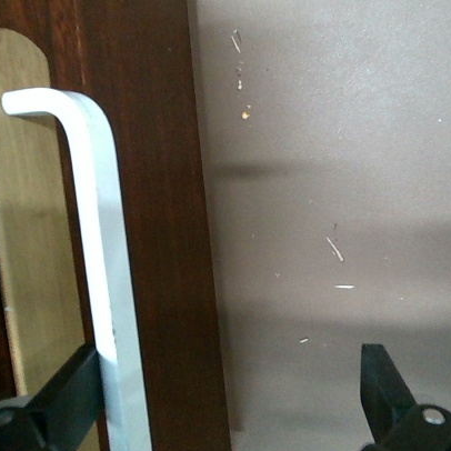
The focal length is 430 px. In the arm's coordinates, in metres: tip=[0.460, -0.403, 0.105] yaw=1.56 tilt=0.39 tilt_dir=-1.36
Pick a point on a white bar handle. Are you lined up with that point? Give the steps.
White bar handle: at (103, 242)
Where the gripper would land: (314, 261)
Offset right in the picture ≈ -0.029 m
Offset up in the picture ≈ 0.051 m
Picture right, in the arm's axes = (cos(yaw), sin(yaw)) = (cos(1.56), sin(1.56)) = (0.011, 1.000)
Picture up, in the arm's axes = (-sin(yaw), cos(yaw)) = (-1.000, 0.011)
Move = offset right × picture right + offset up × picture up = -0.029 × (0.011, 1.000) + 0.051 × (-1.000, 0.011) = (-0.051, -0.028) m
Target = tip + move = (0.460, -0.403) + (-0.051, -0.028) = (0.409, -0.431) m
Length of the move = √((-0.051)² + (-0.028)²) = 0.058 m
Lined up (within 0.02 m)? 0.058 ≥ 0.02, so no
